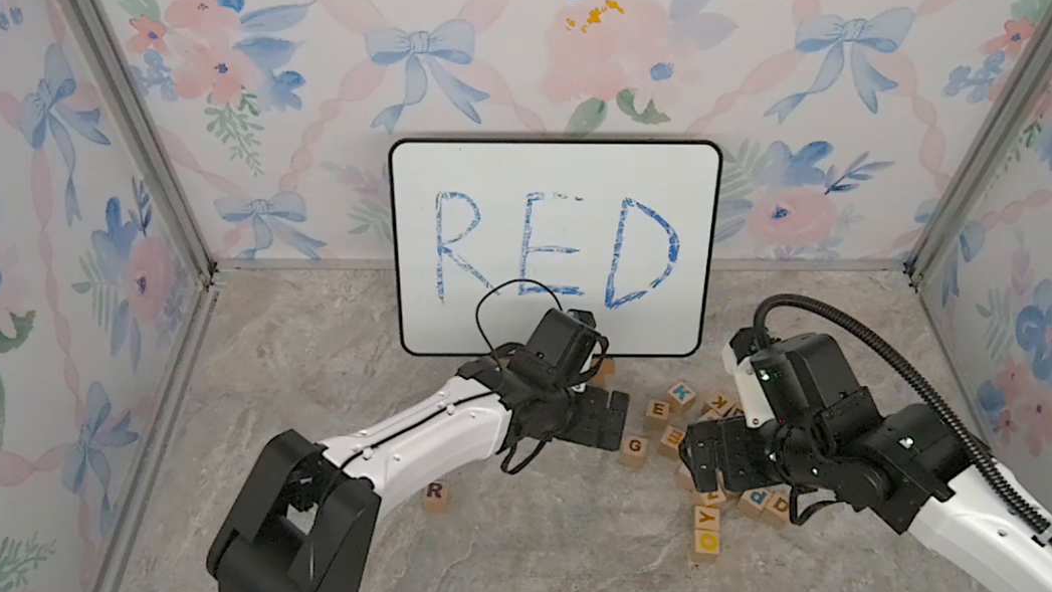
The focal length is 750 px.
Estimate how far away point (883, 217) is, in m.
1.198
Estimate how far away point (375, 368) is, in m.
1.108
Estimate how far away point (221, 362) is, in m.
1.122
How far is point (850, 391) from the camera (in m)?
0.580
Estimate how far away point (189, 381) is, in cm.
111.6
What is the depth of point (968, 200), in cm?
112.6
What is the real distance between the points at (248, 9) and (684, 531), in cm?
85.3
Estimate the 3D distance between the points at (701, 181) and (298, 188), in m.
0.609
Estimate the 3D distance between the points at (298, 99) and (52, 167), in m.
0.318
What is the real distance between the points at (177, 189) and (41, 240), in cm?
31.2
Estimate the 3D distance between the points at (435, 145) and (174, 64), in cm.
38.1
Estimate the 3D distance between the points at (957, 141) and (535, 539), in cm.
83.3
